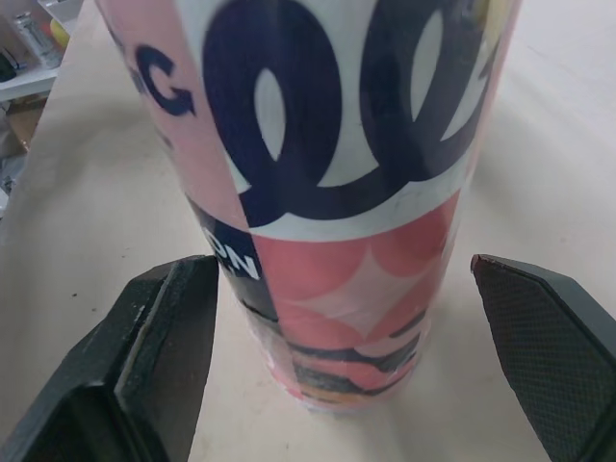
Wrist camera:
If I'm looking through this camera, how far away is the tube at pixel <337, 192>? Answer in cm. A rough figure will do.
approx. 6 centimeters
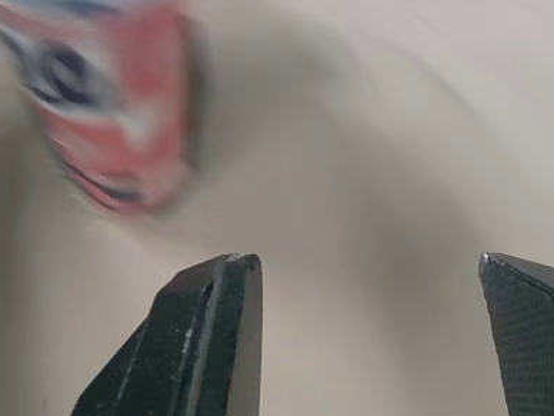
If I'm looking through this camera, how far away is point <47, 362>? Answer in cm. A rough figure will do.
approx. 23 centimeters
